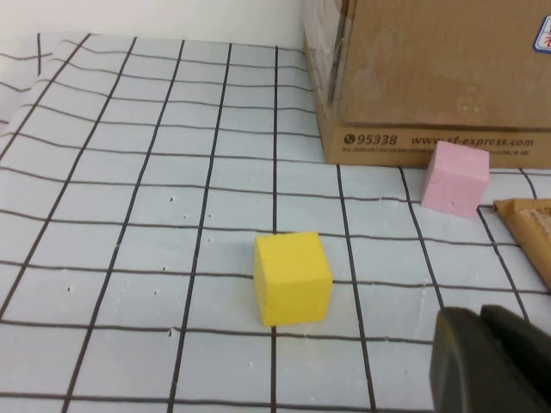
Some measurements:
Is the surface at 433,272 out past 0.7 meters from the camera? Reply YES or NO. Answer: NO.
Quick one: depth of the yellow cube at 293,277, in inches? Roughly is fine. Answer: Approx. 11 inches.
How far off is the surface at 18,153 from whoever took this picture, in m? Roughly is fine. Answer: Approx. 0.41 meters.
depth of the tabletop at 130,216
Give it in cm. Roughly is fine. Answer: Approx. 36 centimeters.
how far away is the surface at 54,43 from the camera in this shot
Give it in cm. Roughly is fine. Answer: Approx. 56 centimeters.
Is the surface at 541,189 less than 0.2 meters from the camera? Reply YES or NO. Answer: NO.
